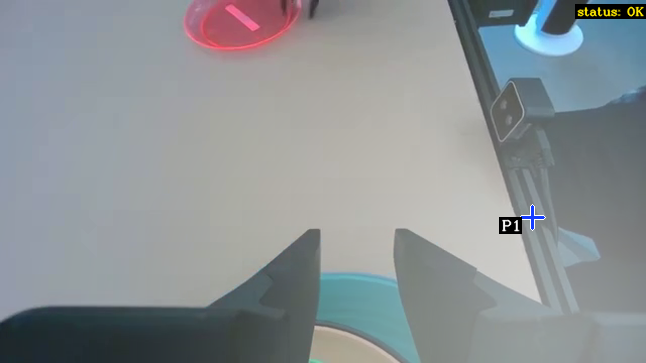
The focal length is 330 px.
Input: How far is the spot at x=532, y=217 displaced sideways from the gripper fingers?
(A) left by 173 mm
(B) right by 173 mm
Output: B
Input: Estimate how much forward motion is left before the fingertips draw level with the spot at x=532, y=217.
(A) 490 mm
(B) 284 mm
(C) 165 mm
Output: C
